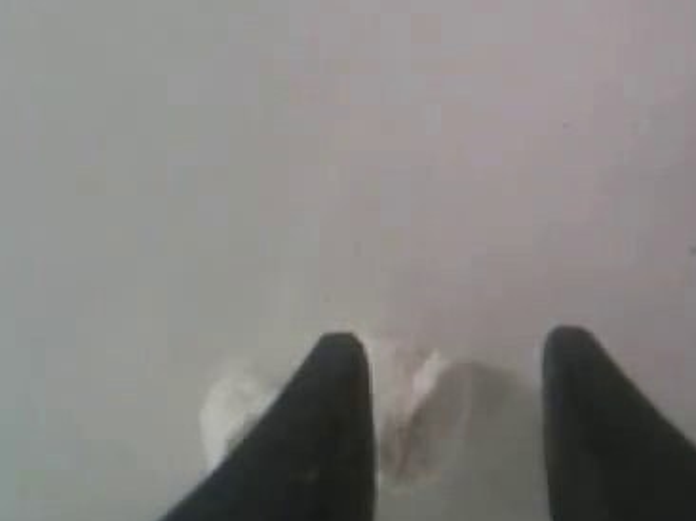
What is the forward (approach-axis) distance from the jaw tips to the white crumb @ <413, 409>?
18 mm

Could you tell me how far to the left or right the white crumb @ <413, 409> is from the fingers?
5 mm left

